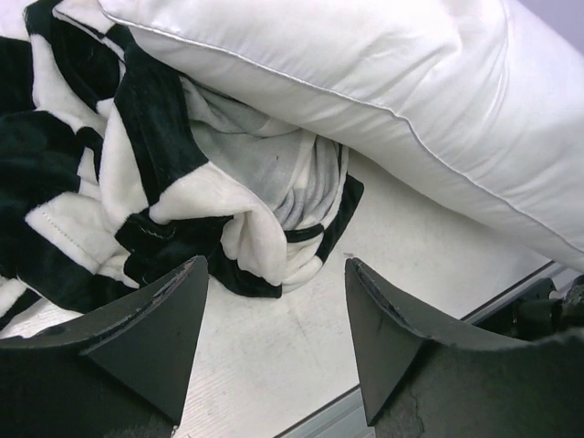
In camera coordinates, point (225, 367) has a depth of 35.9 cm.
In camera coordinates, point (524, 52) has a depth of 31.6 cm.
In camera coordinates, point (309, 206) has a depth of 39.6 cm.
In camera coordinates, point (119, 63) has a depth of 31.7 cm.
In camera coordinates, point (73, 141) has a depth of 31.2 cm.
In camera coordinates, point (223, 22) has a depth of 23.4 cm.
